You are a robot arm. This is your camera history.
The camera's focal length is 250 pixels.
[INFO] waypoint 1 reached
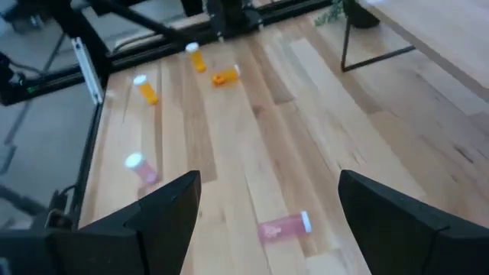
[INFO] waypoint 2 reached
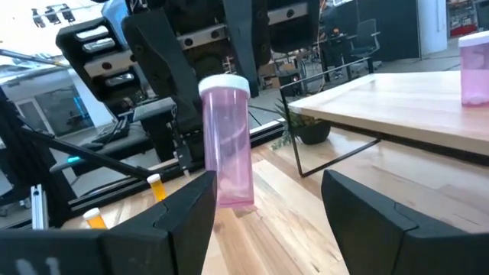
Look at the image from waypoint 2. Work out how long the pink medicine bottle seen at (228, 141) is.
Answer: 6.3 centimetres
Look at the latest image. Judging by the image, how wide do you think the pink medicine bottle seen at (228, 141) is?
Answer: 2.2 centimetres
